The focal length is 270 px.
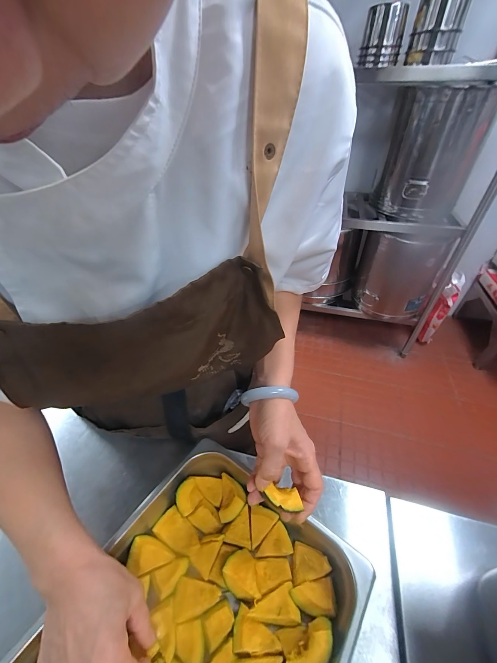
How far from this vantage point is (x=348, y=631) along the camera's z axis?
0.863ft

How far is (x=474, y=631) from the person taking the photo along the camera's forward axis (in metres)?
0.324

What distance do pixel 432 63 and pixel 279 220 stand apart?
136.4cm

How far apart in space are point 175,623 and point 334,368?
1.425 meters

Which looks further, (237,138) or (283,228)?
(283,228)

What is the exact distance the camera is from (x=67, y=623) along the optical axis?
23.6 cm

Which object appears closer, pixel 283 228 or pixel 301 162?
pixel 301 162

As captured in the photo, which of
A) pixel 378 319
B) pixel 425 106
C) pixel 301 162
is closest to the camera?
pixel 301 162

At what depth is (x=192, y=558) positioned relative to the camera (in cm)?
34.4

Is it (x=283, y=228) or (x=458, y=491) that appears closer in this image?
(x=283, y=228)

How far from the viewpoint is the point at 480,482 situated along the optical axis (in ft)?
3.869

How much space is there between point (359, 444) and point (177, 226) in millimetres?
1423

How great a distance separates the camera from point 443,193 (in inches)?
43.86

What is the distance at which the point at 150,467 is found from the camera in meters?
0.445

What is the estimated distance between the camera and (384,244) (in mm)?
1325

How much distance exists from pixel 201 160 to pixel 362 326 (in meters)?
1.634

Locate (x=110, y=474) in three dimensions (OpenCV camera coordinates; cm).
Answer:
(-21.8, 22.6, 43.0)

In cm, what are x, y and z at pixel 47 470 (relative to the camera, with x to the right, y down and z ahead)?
(-21.2, 14.7, 28.6)

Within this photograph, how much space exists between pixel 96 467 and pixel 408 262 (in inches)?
59.12

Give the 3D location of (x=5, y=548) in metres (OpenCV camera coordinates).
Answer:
(-0.326, 0.291, 0.363)

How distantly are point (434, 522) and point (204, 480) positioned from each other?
345 millimetres

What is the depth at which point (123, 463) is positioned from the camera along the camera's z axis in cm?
44.8

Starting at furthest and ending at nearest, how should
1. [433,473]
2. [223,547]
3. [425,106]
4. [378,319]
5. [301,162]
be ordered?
[378,319]
[433,473]
[425,106]
[223,547]
[301,162]
